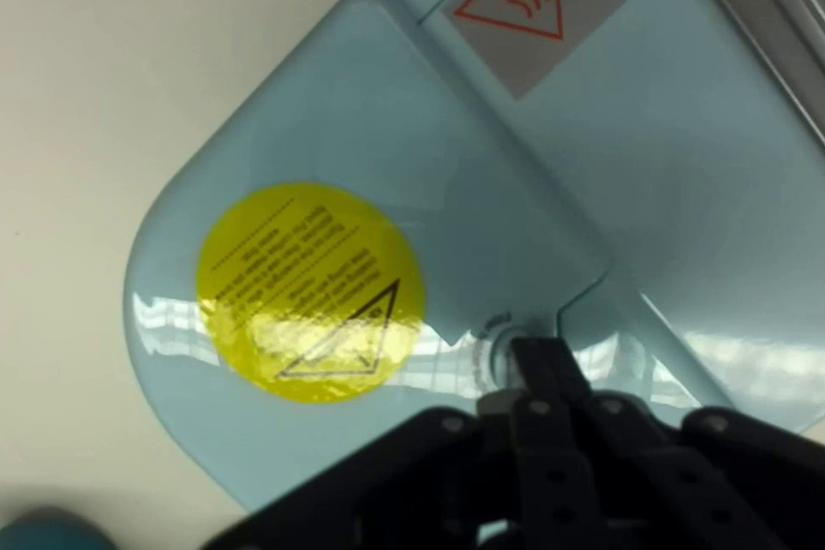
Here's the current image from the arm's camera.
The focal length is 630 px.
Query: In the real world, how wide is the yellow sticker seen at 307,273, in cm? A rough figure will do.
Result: 6
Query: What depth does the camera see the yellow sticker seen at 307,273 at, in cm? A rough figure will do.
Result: 17
